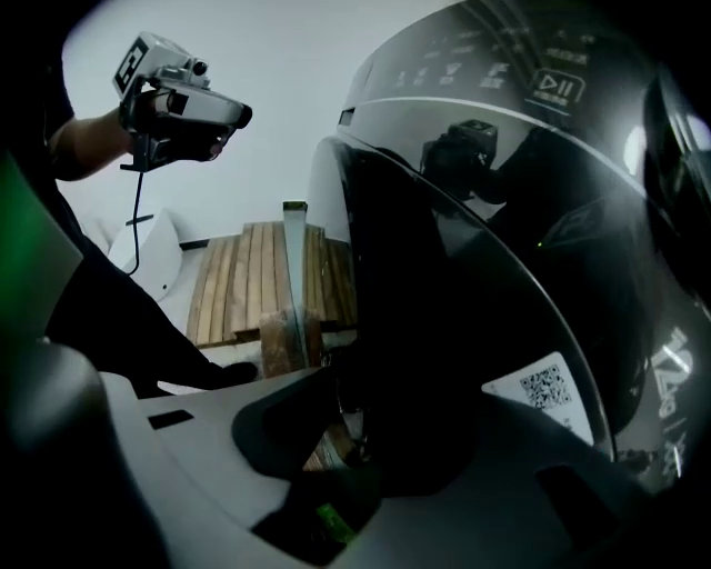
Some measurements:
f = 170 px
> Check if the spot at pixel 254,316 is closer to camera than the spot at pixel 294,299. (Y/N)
Y
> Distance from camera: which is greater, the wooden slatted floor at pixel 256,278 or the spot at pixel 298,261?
spot at pixel 298,261
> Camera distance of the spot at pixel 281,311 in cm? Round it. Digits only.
80
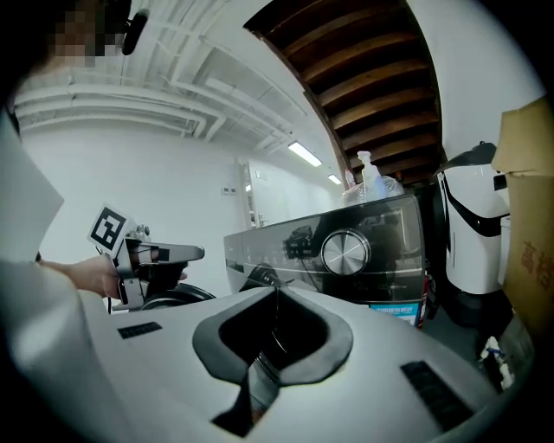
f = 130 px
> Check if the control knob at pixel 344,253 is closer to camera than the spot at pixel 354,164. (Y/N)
Y
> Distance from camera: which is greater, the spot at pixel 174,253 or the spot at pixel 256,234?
spot at pixel 256,234
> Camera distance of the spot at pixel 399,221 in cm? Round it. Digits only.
12
